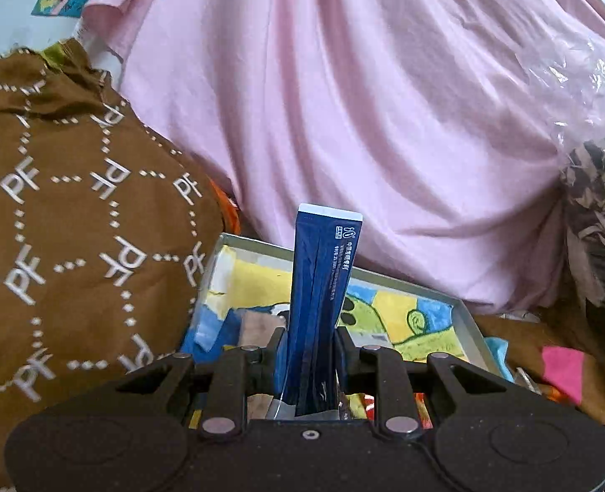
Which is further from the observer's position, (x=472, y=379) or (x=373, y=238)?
(x=373, y=238)

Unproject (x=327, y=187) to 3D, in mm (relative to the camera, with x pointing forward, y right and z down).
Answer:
(387, 31, -73)

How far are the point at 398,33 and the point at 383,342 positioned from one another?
416 mm

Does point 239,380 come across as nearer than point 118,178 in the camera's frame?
Yes

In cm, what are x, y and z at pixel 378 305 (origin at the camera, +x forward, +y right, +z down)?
(37.9, 9.5, 7.4)

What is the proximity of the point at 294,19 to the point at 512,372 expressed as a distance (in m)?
0.559

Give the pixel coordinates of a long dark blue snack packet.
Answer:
(320, 290)

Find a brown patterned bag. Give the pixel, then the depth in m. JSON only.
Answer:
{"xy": [69, 230], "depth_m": 0.172}

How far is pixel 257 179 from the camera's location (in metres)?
0.378

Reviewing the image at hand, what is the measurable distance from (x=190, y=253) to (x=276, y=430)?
0.665 ft

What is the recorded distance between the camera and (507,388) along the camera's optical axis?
6.4 cm

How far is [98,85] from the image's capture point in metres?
0.248

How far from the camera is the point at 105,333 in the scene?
0.514 ft

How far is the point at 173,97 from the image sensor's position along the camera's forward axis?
0.346m

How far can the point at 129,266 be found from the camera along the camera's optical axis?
7.34 inches

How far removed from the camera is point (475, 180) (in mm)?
431

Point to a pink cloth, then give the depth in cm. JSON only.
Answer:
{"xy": [349, 117], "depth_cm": 39.5}

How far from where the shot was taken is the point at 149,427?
0.051m

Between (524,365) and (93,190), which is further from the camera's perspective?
(524,365)

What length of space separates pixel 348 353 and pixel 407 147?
14.24 inches
